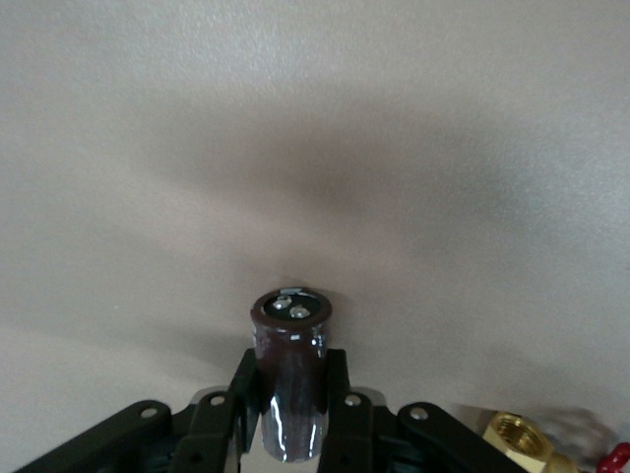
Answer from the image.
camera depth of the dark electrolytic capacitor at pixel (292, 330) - 0.13 meters
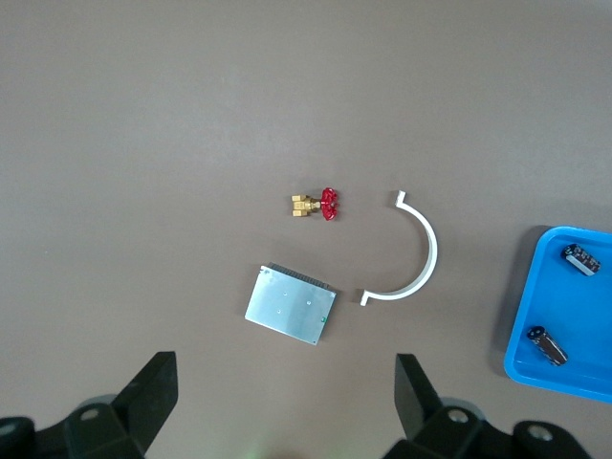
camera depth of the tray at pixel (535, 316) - 0.60 meters
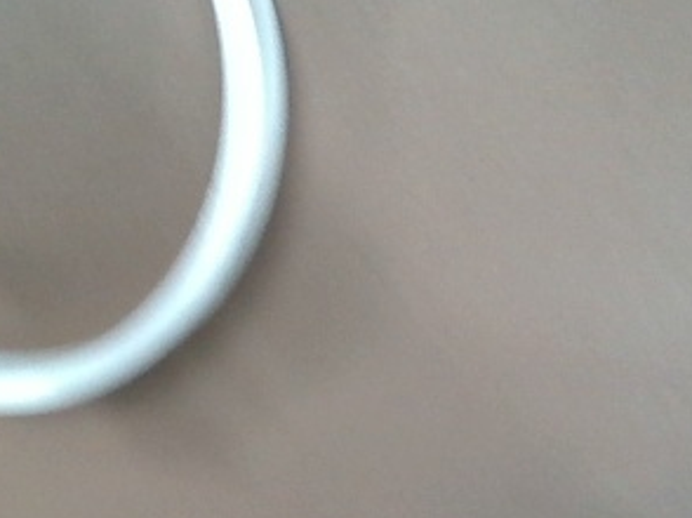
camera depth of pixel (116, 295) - 0.26 meters
